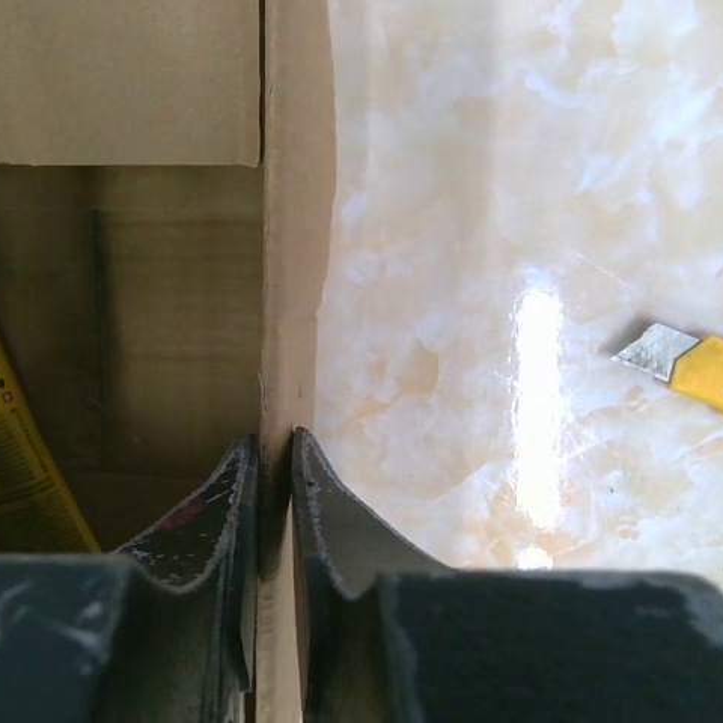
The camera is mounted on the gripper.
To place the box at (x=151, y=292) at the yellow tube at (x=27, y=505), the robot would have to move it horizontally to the left in the image.
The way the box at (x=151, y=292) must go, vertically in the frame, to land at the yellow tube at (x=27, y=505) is down.
